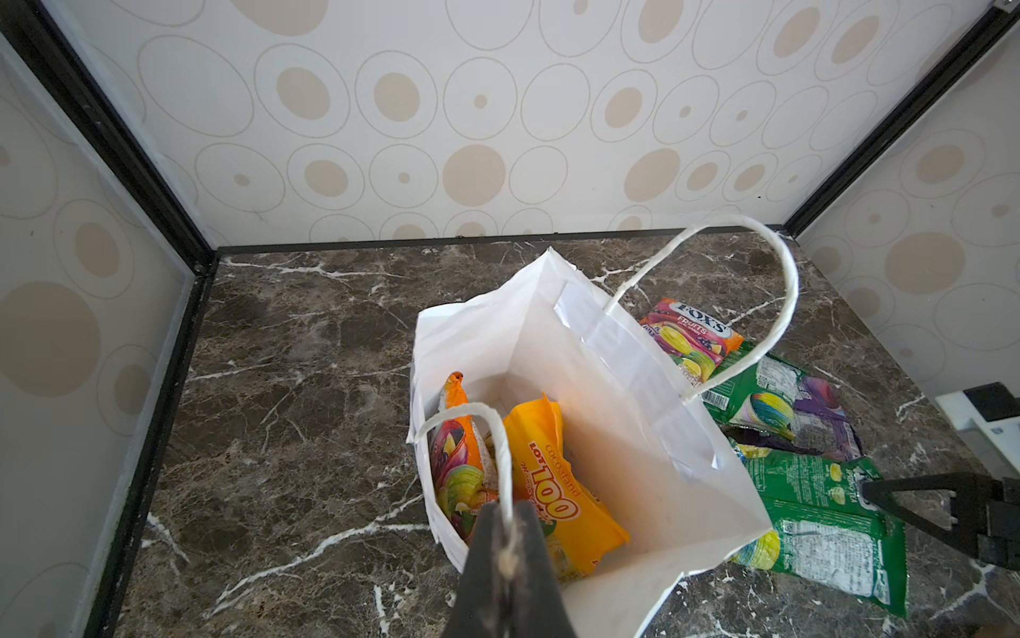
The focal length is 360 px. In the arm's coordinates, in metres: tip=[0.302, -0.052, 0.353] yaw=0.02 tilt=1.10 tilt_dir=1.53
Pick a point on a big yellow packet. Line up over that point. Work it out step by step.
Big yellow packet: pixel (582, 530)
Going straight down, the gripper lands at: (459, 581)
Gap right in the picture ~ 0.095 m
Gap up in the picture ~ 0.027 m
Picture right, in the arm's axes = (cos(yaw), sin(yaw)) = (cos(0.02), sin(0.02)) = (1.000, 0.020)
Picture up, in the arm's axes = (-sin(yaw), cos(yaw)) = (-0.020, 1.000)
Move = gap right * picture right + gap up * picture up = 0.095 * (1.000, 0.020) + 0.027 * (-0.020, 1.000) = (0.094, 0.029) m
Goal = tip + move = (0.302, -0.052) + (0.094, 0.029) = (0.396, -0.023) m
Distance to move = sqrt(0.094**2 + 0.029**2) = 0.098 m
Lined up already (within 0.02 m)? 0.098 >= 0.02, so no
